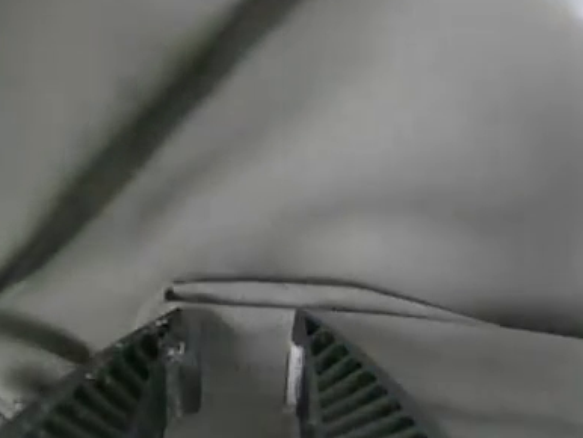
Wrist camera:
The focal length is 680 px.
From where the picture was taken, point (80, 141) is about 12.7 cm away.
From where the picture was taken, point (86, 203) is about 12.9 cm away.
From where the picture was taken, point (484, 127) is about 15.0 cm away.
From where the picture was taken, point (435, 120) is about 15.0 cm away.
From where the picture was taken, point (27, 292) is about 12.7 cm away.
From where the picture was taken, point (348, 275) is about 14.1 cm away.
